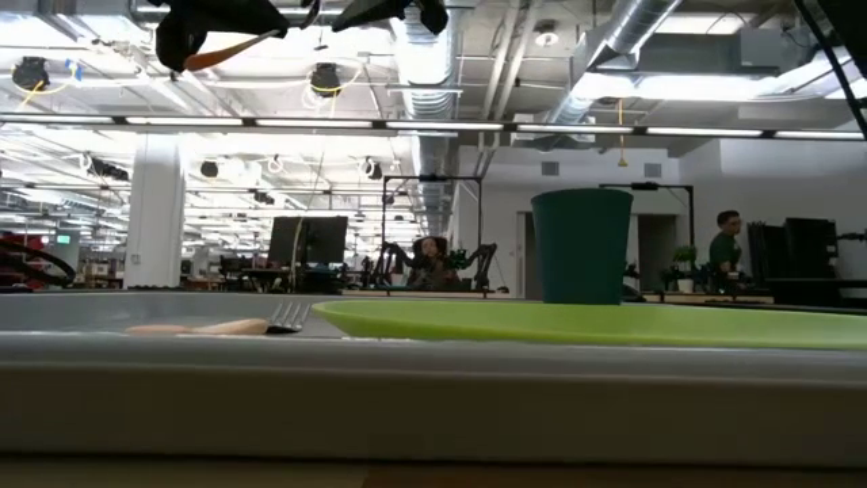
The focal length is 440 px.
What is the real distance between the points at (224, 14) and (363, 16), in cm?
12.9
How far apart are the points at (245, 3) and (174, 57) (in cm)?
9.9
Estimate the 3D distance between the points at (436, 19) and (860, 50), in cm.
37.3
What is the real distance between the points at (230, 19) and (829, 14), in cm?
52.0
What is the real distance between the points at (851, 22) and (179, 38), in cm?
60.2
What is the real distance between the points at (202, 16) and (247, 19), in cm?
3.5
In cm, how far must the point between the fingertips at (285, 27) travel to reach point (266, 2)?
2.4
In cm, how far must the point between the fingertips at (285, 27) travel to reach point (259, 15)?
2.6
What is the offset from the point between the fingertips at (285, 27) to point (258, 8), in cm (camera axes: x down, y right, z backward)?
-0.6, -1.6, 2.1
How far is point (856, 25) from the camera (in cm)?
37.3
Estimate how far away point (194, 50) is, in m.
0.440
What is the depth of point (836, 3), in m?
0.378
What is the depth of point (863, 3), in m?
0.362
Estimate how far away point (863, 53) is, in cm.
37.8
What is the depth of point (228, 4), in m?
0.365
